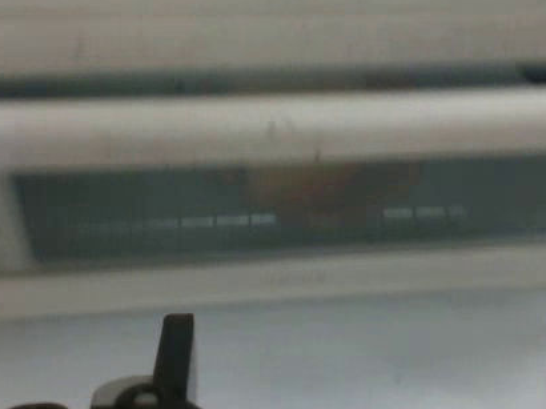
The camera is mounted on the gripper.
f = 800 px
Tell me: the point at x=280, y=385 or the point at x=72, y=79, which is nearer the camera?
The point at x=72, y=79

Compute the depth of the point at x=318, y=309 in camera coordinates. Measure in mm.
567 mm

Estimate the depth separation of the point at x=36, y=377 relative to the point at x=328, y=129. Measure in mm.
213 mm

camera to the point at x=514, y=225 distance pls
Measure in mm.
512 mm

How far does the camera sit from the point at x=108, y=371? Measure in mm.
528 mm

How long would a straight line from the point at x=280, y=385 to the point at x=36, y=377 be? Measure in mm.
159 mm

